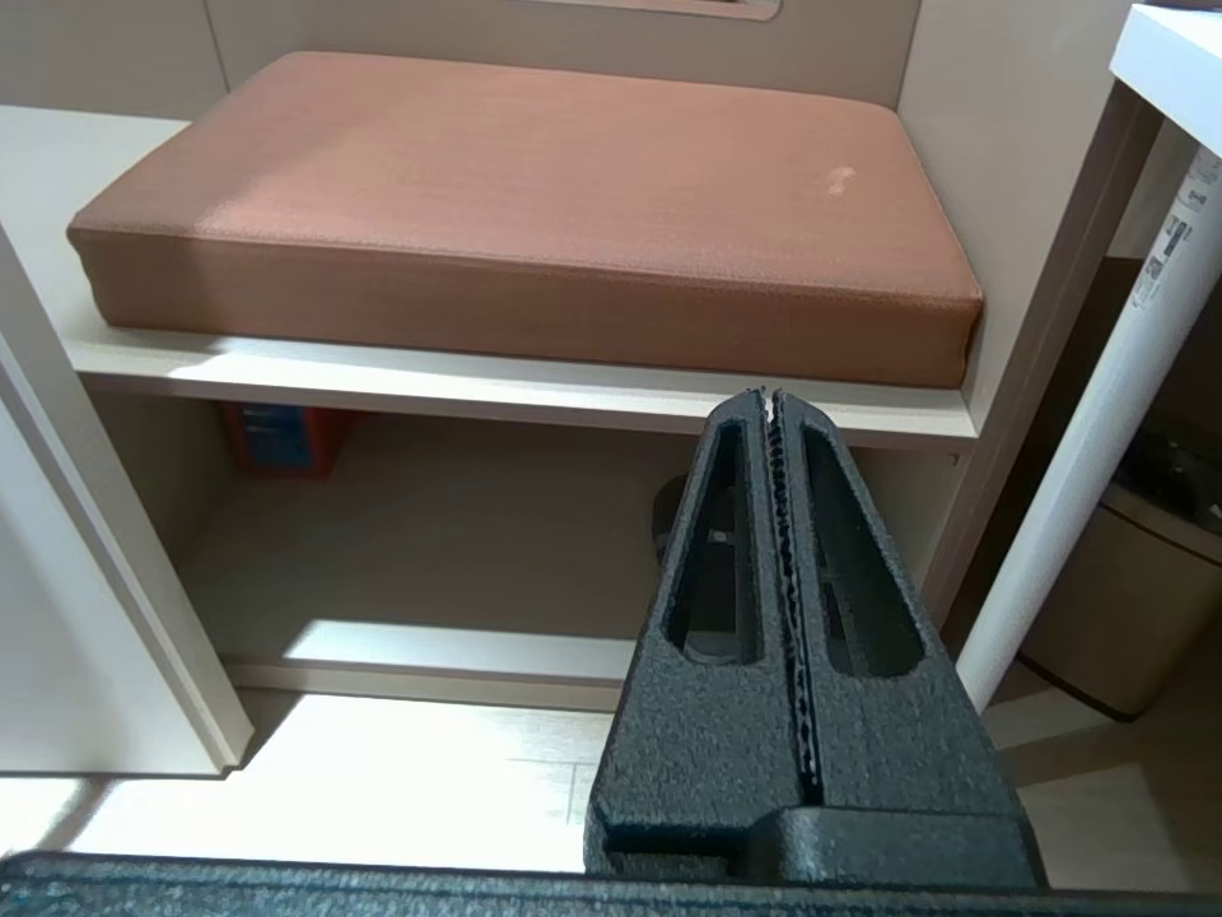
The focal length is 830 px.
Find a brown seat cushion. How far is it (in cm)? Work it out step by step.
Position in the image: (404, 201)
Edge pixels: (116, 181), (959, 243)
Span in the image = √((959 - 116)² + (243 - 181)²) = 845 px
Real span ≈ 66.0 cm
Depth = focal length × real span / span in the image = 830 × 66.0 / 845 = 64.8 cm
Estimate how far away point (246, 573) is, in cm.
90.7
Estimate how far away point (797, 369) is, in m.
0.649
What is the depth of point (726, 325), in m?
0.624
